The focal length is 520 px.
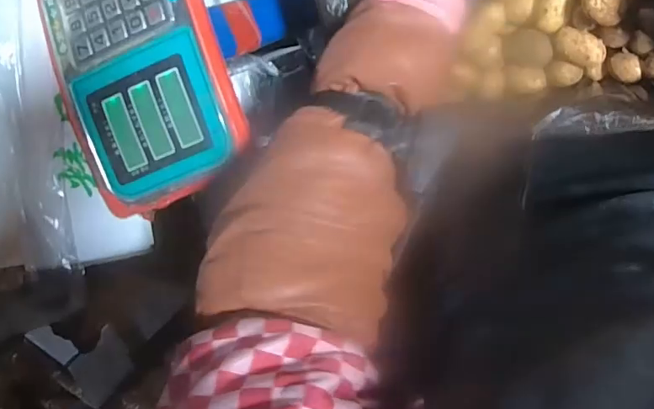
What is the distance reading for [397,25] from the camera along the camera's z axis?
38.5cm

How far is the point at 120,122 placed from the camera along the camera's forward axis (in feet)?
1.467

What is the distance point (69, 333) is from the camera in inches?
43.42

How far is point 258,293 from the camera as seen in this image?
11.47 inches

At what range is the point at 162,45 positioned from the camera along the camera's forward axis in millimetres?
425

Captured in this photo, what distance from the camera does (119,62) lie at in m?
0.432

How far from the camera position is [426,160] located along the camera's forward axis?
389 millimetres

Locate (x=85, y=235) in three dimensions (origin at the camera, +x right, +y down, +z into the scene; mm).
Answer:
(-239, 40, 467)

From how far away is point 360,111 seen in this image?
0.381 meters

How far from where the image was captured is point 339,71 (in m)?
0.388
